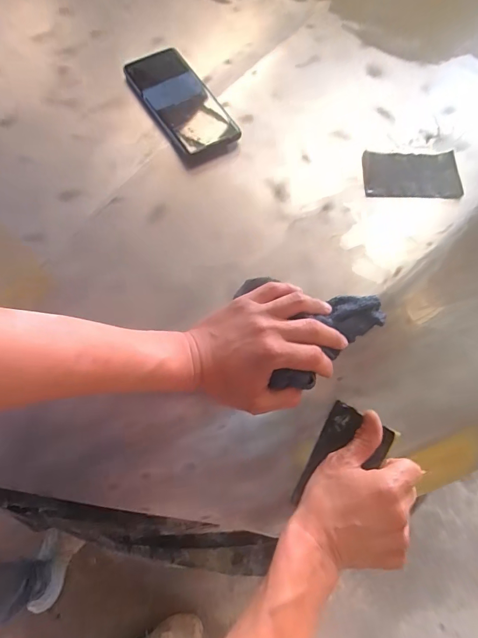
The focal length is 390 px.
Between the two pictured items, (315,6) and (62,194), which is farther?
(315,6)

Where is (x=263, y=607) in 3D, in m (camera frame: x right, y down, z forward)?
(0.020, 0.230, 0.311)

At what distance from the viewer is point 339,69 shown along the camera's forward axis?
54.7 centimetres

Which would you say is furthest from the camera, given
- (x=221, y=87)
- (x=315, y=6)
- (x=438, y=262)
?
(x=315, y=6)

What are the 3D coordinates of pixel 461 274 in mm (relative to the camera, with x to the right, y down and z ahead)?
(259, -52, 456)

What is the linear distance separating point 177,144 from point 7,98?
0.752ft

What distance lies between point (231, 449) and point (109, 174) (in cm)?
33.6

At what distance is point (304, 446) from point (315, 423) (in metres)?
0.027

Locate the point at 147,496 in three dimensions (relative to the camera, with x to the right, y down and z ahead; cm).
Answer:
(-9.4, 18.1, 39.9)

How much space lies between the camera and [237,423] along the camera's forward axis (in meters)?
0.404

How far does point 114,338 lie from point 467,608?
4.992ft

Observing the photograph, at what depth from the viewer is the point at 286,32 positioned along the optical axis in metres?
0.565

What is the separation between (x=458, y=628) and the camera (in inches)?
47.68

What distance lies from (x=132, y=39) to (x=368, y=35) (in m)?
0.345

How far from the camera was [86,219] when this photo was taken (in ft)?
1.408

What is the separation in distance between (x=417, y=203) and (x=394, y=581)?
1232 millimetres

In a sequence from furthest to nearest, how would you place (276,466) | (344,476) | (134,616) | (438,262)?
(134,616) > (438,262) > (276,466) > (344,476)

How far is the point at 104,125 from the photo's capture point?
475 millimetres

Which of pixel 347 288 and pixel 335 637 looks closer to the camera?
pixel 347 288

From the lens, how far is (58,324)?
0.963 ft

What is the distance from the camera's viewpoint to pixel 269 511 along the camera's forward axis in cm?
40.7

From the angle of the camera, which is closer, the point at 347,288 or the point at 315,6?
the point at 347,288

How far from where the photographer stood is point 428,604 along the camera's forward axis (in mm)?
1210
